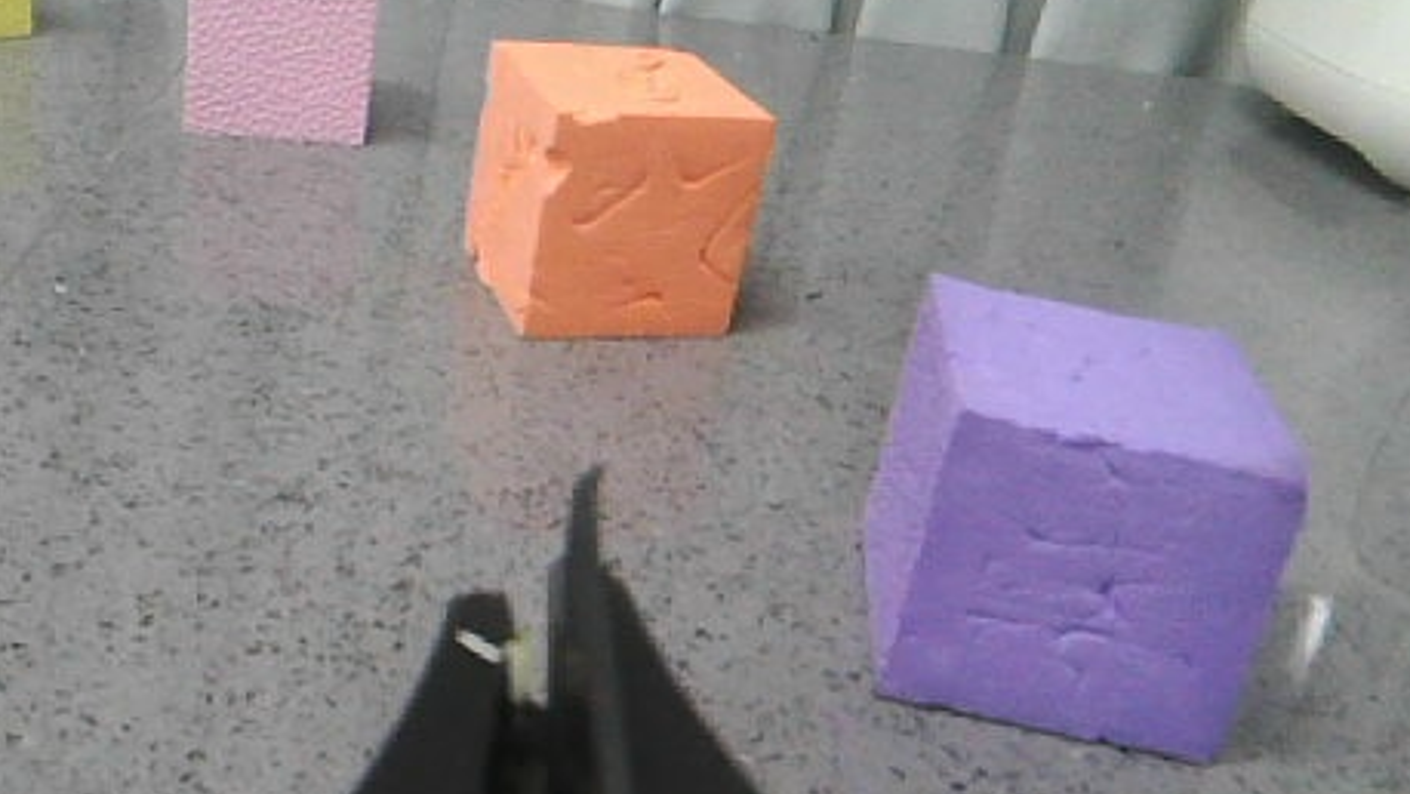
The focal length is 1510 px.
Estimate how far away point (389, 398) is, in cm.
35.2
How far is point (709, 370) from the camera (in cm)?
38.7
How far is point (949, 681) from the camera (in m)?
0.268
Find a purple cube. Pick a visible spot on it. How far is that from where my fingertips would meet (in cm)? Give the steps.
Where the fingertips would meet: at (552, 703), depth ≈ 11.7 cm
Purple cube: at (1094, 484), depth ≈ 25.1 cm
Forward = object depth - fingertip depth = 25.1 - 11.7 = 13.4 cm
Right of the fingertips ≈ 9.2 cm
Down from the fingertips ≈ 0.1 cm
Straight-line distance = sqrt(forward^2 + right^2 + down^2) = sqrt(13.4^2 + 9.2^2 + 0.1^2) = 16.3 cm
